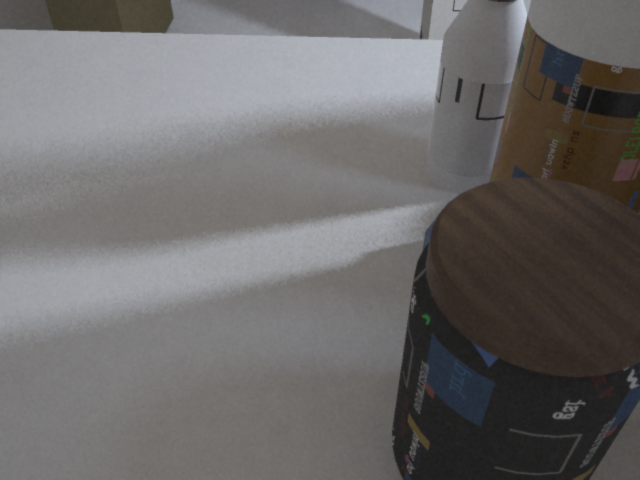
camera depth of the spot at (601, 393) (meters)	0.179
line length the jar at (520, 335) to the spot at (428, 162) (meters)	0.266
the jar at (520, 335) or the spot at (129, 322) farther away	spot at (129, 322)
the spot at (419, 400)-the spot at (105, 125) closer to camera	spot at (419, 400)
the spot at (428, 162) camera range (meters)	0.425
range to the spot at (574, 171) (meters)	0.270
